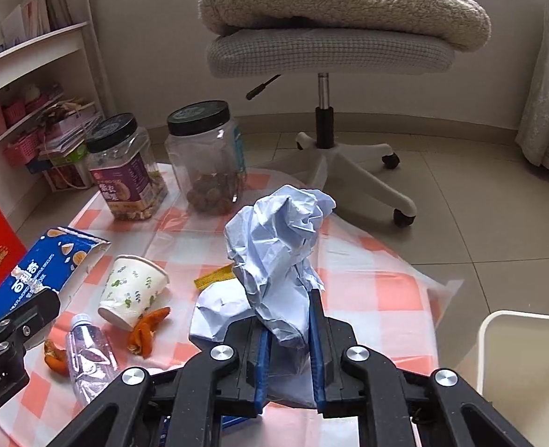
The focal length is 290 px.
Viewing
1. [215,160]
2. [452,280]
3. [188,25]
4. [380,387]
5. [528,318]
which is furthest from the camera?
[188,25]

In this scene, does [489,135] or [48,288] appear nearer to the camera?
[48,288]

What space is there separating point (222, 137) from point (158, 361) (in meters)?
0.29

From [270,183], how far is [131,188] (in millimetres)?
238

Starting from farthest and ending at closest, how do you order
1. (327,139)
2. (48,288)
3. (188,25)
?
(188,25), (327,139), (48,288)

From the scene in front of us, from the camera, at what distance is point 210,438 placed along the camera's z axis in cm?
4.7

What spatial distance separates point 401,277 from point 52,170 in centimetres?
152.6

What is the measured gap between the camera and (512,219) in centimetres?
70.9

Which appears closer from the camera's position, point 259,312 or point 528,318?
point 259,312

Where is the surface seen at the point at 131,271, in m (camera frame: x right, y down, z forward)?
(-0.172, 0.057, 0.312)

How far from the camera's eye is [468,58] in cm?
87.9

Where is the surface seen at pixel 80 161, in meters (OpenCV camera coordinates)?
(-0.882, -0.283, 1.072)

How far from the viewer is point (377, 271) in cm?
33.3

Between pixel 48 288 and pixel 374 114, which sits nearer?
pixel 48 288

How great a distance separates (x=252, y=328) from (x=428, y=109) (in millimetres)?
1333

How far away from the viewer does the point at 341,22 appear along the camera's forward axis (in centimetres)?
37.9

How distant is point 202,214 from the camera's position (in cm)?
45.1

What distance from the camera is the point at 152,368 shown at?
0.27 metres

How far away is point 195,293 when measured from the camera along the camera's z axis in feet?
1.12

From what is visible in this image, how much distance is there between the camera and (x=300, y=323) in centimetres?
9.7

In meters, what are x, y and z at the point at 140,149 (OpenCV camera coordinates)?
(-0.215, -0.117, 0.414)

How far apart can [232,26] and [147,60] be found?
0.91m

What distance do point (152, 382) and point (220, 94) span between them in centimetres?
128.9
